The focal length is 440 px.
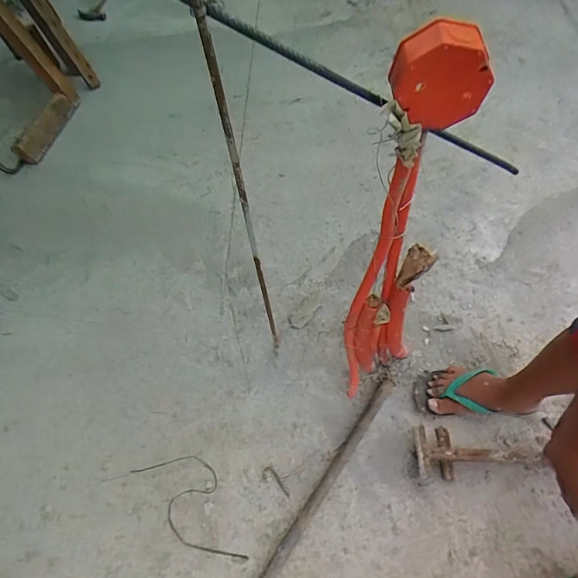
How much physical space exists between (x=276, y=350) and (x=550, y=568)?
69.6 cm

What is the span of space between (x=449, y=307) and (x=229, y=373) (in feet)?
1.919

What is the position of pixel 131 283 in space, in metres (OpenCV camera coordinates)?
(-0.455, -0.015, 1.283)

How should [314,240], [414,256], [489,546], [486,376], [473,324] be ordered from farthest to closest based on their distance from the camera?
[314,240], [473,324], [486,376], [489,546], [414,256]

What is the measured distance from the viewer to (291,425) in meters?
1.004

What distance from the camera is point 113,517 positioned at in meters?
0.912

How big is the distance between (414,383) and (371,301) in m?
0.325

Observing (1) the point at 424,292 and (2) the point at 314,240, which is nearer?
(1) the point at 424,292

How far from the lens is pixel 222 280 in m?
1.269

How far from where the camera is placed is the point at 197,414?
1.023m

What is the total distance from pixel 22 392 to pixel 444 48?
3.767 feet

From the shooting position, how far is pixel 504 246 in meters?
1.253

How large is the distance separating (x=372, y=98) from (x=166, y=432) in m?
0.802

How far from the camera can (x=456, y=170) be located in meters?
1.421

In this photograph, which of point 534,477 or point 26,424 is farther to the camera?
point 26,424

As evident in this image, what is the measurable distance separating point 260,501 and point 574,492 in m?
0.652

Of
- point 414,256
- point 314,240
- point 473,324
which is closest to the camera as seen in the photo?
point 414,256

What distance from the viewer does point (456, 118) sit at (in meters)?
0.513

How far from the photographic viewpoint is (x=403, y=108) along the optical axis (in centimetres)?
49.7

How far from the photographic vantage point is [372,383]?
1033 millimetres

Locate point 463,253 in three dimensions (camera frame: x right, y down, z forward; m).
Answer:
(0.490, -0.099, 1.246)

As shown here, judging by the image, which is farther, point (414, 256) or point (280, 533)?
point (280, 533)

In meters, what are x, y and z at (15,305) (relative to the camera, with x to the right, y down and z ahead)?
(-0.786, 0.048, 1.279)
